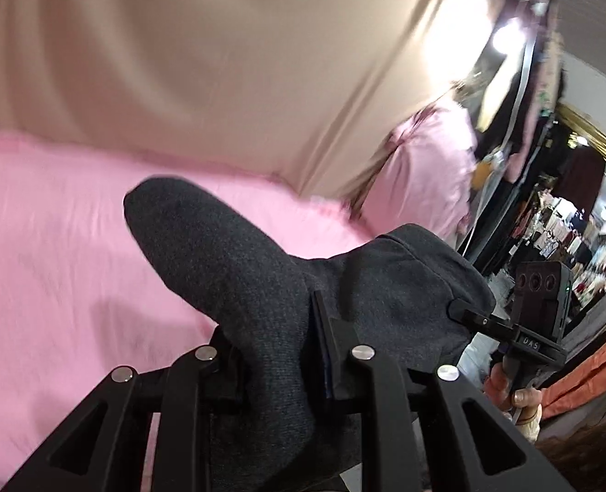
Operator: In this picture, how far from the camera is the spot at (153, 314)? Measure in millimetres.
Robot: 378
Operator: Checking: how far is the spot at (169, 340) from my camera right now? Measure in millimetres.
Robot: 361
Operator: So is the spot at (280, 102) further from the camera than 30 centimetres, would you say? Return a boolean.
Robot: True
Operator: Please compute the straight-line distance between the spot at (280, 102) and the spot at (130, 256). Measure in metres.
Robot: 0.489
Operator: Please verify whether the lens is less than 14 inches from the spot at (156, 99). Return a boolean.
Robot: False
